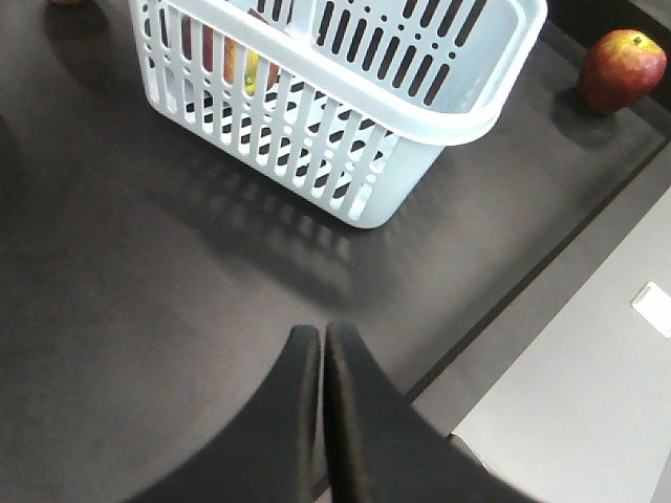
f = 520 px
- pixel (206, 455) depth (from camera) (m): 0.067
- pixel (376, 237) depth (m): 0.409
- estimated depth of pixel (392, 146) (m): 0.311
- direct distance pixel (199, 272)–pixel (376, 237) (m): 0.139
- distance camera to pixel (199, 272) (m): 0.359
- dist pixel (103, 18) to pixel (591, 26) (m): 0.538
